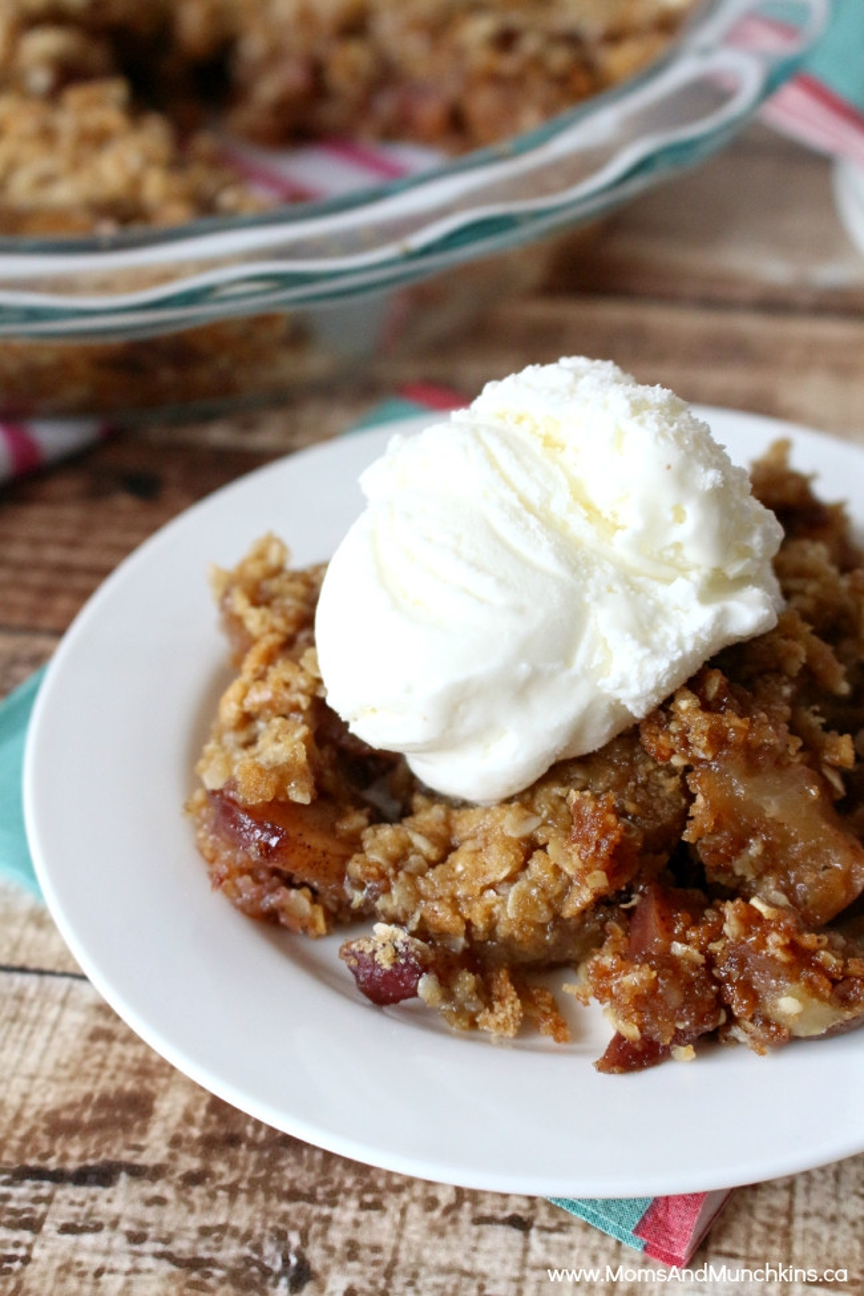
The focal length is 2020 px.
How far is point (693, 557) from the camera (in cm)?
26.0
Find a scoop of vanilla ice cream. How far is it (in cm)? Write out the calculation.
Pixel: (539, 577)
Edge pixels: (339, 713), (722, 449)
Apparent size = √((722 − 339)² + (713 − 449)²) = 465 px
True size ≈ 6.0 cm
Distance = focal length × true size ÷ apparent size = 2020 × 6.0 ÷ 465 = 26.1 cm
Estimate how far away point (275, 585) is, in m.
0.297
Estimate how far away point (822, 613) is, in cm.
28.6
